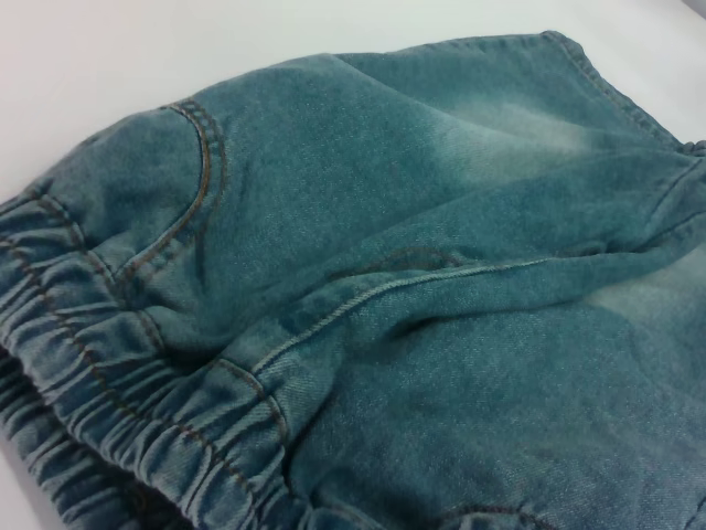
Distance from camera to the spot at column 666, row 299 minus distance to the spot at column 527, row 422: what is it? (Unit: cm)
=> ~9.3 cm
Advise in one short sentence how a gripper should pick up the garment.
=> Pinch a fold of the fabric firmly and lift it slowly so it doesn't slip or bunch up.
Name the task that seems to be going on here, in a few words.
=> Handling or folding clothing
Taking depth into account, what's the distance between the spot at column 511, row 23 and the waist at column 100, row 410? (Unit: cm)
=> ~46.9 cm
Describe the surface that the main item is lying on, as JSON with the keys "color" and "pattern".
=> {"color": "white", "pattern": "plain"}
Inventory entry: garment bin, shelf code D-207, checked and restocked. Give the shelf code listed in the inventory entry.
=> D-207
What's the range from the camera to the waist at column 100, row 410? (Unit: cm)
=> ~19.2 cm
